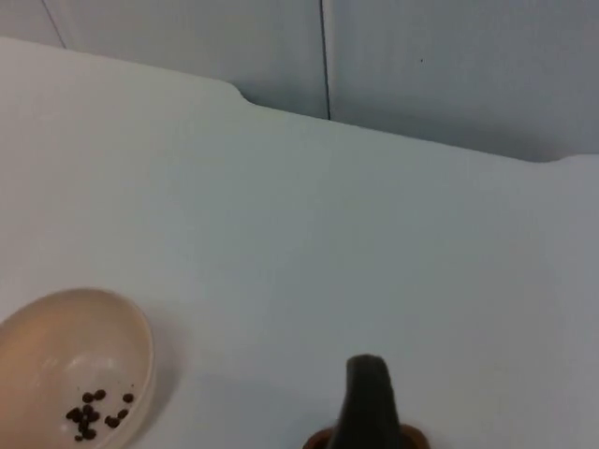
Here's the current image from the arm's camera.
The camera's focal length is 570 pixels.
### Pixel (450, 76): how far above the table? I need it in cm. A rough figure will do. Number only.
7

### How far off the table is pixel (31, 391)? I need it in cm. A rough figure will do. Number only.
2

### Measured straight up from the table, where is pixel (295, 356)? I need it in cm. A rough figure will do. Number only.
0

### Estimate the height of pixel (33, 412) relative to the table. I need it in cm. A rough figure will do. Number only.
2

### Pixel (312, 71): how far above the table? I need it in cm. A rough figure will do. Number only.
5

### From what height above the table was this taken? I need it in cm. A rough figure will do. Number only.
45

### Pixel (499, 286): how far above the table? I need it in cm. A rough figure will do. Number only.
0

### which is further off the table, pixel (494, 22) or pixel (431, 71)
pixel (494, 22)

